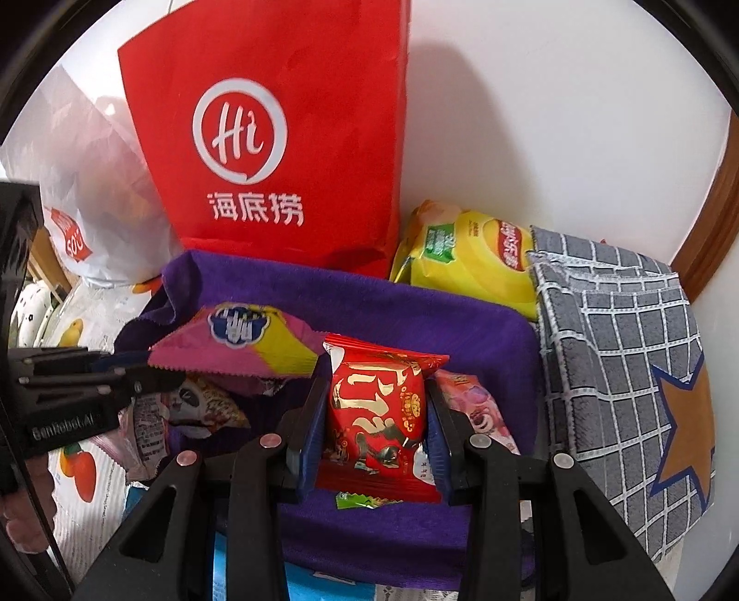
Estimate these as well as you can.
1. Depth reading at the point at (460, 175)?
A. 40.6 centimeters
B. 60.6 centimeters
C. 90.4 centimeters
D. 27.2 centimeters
D
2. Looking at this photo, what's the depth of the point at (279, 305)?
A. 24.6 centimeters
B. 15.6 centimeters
A
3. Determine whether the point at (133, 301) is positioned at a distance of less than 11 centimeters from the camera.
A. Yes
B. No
B
